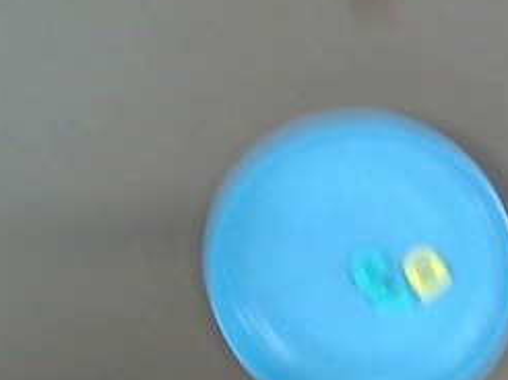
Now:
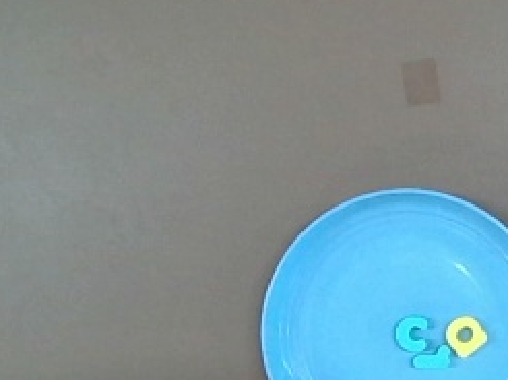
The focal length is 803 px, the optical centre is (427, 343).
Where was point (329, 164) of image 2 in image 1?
[269, 85]
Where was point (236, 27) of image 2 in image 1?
out of view
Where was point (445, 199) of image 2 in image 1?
[398, 125]
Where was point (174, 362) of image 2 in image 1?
[115, 307]
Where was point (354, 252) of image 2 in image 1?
[301, 185]
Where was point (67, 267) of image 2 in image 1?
out of view
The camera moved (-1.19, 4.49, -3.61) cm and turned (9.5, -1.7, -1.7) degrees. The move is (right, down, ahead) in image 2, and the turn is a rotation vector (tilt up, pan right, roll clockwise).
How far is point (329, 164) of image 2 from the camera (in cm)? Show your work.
In image 1: (269, 85)
Lens distortion: small
Corrected for the turn = (269, 85) rotated by (-9.5, 1.7, 1.7) degrees = (305, 223)
Parallax in y = 223 - 164 = 59 px
Pixels from centre = 223 - 343 = -120 px
Depth = (focal length * move down - pixels from centre * move ahead) / parallax = (803 * 4.49 - (-120) * (-3.61)) / 59 = (3605.47 - 433.2) / 59 = 3172.27 / 59 = 53.8 cm
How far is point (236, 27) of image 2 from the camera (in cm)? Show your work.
In image 1: out of view, so can't triangulate
Estimated depth ~ 53.6 cm
